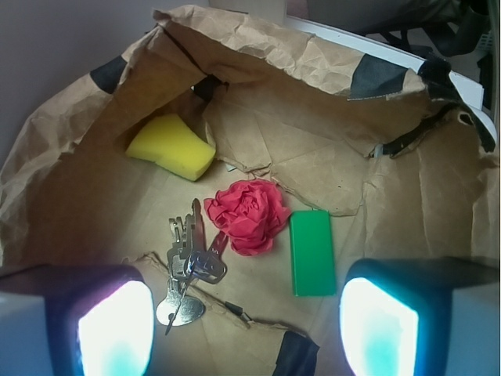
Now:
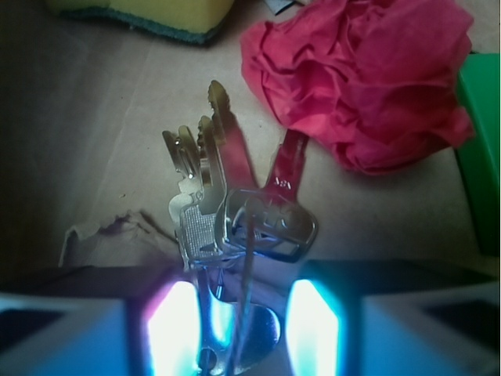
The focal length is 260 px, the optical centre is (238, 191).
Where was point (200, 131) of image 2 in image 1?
[185, 220]
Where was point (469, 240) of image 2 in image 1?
[288, 287]
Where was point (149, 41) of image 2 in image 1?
[169, 172]
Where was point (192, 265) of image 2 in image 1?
[173, 279]
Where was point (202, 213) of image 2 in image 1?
[180, 258]
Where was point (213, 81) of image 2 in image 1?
[195, 198]
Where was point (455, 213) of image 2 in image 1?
[284, 274]
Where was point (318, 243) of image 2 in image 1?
[226, 277]
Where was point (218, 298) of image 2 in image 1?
[181, 293]
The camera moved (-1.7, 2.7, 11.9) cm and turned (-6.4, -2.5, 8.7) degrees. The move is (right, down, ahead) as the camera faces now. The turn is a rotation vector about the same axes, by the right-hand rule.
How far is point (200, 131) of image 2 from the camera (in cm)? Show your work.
In image 1: (185, 220)
Lens distortion: small
With the camera's turn undone = (185, 220) rotated by (6.4, 2.5, -8.7) degrees = (200, 198)
Shift in y = 198 - 131 = 67 px
Pixels from centre = 198 - 191 = 7 px
Depth = (focal length * move down - pixels from centre * move ahead) / shift = (260 * 2.7 - 7 * 11.9) / 67 = (702 - 83.3) / 67 = 618.7 / 67 = 9.2 cm
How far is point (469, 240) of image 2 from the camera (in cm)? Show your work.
In image 1: (288, 287)
Lens distortion: too large to triangulate
Estimated depth ~ 7.3 cm
